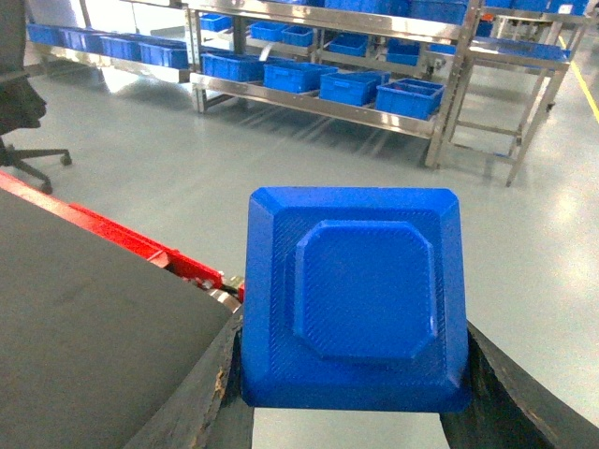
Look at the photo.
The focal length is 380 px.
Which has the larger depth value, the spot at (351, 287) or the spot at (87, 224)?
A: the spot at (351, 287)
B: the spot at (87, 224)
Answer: B
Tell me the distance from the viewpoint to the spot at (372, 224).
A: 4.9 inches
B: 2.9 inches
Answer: B
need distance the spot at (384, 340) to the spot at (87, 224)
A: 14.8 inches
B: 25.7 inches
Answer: B
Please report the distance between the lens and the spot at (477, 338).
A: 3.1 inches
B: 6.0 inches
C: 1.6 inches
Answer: A
